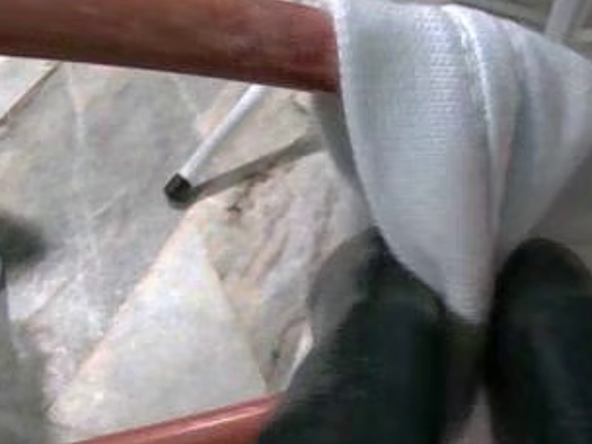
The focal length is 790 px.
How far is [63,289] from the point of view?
3.205ft

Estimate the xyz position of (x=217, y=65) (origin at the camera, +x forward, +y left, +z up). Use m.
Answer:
(0.082, 0.008, 0.016)

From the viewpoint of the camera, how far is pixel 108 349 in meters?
0.932

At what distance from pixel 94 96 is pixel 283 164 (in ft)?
0.955

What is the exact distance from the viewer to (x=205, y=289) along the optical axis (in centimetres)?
98.3

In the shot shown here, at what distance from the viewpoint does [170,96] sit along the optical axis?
1179mm

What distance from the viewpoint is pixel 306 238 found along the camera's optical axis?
103.7cm

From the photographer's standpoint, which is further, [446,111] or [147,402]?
[147,402]

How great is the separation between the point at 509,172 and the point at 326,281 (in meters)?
0.022

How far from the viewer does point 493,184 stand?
0.078 meters

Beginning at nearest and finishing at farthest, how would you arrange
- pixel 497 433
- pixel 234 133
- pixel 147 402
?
pixel 497 433, pixel 147 402, pixel 234 133

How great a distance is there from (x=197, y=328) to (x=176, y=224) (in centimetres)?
15.5

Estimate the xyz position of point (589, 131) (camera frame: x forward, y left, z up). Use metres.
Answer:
(0.088, -0.033, 0.010)

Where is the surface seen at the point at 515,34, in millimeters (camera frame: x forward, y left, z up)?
(82, -23, 20)

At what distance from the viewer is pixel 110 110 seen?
115.6 cm

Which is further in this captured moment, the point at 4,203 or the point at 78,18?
the point at 4,203

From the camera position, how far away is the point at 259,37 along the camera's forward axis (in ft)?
0.264

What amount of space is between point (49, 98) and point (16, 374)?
429 mm

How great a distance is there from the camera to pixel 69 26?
0.079 meters

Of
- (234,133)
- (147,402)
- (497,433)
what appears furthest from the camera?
(234,133)

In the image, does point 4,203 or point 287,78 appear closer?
point 287,78

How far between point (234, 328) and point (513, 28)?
0.888 meters

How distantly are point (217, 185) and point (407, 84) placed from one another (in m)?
1.011
